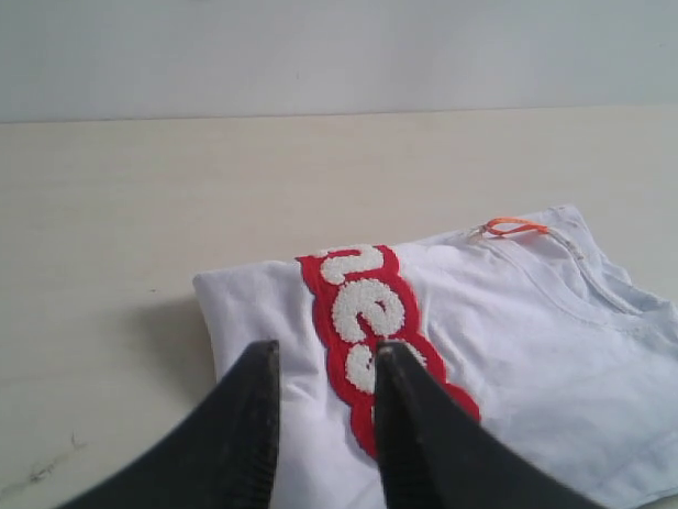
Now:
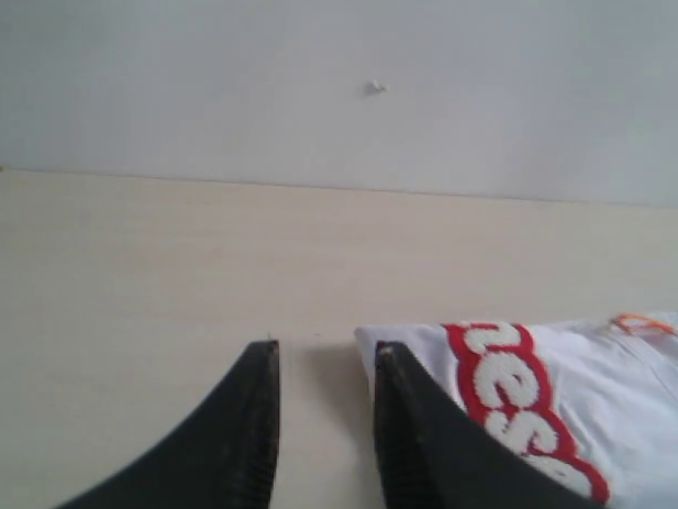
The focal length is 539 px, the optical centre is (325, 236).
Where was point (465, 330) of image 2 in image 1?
[322, 260]
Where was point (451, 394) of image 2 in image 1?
[306, 334]
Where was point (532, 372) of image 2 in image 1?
[397, 295]
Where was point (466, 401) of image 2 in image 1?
[324, 341]
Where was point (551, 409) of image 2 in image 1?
[419, 333]
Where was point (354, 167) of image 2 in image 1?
[197, 89]
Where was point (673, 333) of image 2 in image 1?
[546, 232]
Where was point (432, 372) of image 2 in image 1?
[284, 314]
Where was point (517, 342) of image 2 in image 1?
[379, 265]
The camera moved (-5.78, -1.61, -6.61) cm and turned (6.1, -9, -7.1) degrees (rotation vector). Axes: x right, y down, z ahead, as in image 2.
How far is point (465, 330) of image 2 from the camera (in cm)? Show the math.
Match in image 1: (322, 260)
Lens distortion: small
With the camera's turn undone = (322, 260) rotated by (-6.1, 9, 7.1) degrees = (401, 323)
Shift in x = 401 − 465 = -64 px
Pixels from centre = 401 − 325 = 76 px
Depth = (focal length × move right − pixels from centre × move ahead) / shift = (539 × (-5.78) − 76 × (-6.61)) / (-64) = (-3115.42 − (-502.36)) / (-64) = -2613.06 / (-64) = 40.8 cm
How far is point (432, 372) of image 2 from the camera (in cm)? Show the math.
Match in image 1: (284, 314)
Lens distortion: small
With the camera's turn undone = (284, 314) rotated by (-6.1, 9, 7.1) degrees = (356, 373)
Shift in x = 356 − 432 = -76 px
Pixels from centre = 356 − 325 = 31 px
Depth = (focal length × move right − pixels from centre × move ahead) / shift = (539 × (-5.78) − 31 × (-6.61)) / (-76) = (-3115.42 − (-204.91)) / (-76) = -2910.51 / (-76) = 38.3 cm
